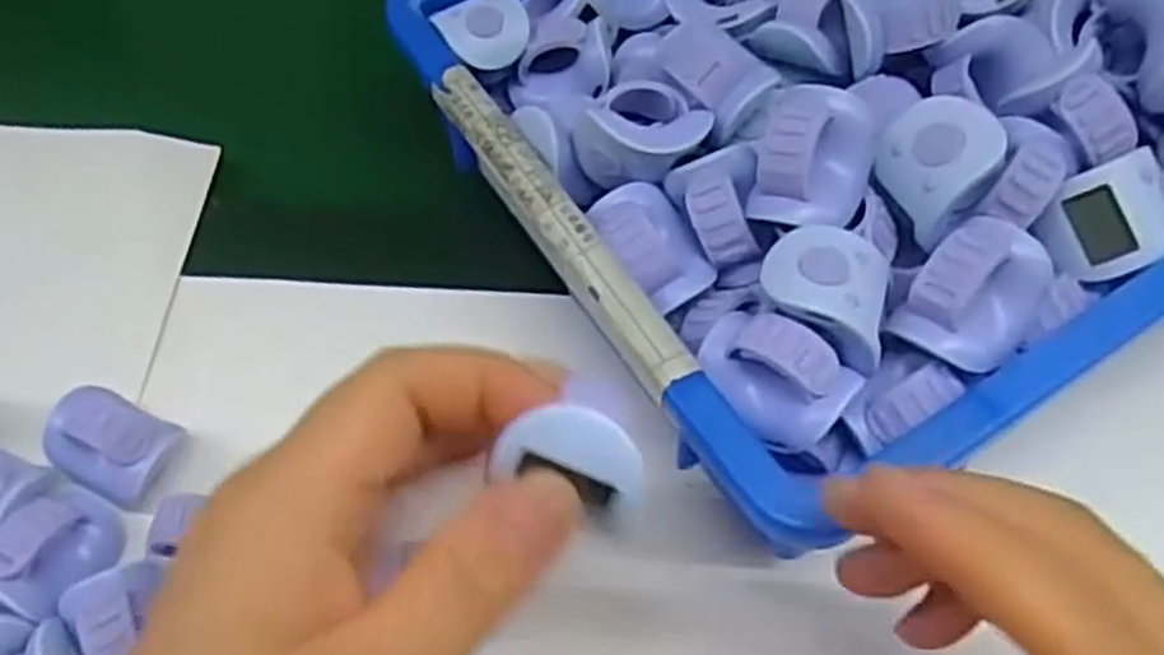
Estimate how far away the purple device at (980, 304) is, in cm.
26.6
